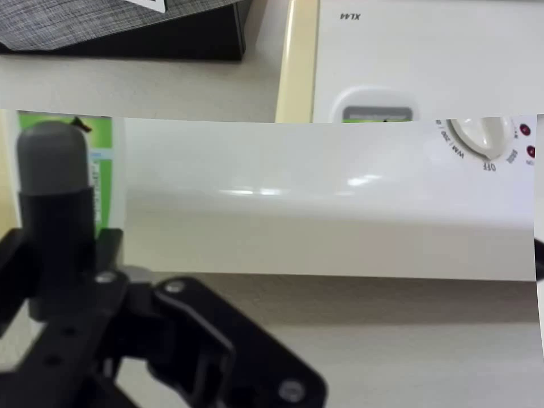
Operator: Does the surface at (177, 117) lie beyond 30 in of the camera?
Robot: No
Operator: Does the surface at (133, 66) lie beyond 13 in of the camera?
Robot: Yes
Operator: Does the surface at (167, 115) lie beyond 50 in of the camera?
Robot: No
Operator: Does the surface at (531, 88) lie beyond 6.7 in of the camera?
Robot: Yes
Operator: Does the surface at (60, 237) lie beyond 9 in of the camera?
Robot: No
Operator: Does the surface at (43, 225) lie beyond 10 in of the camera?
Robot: No
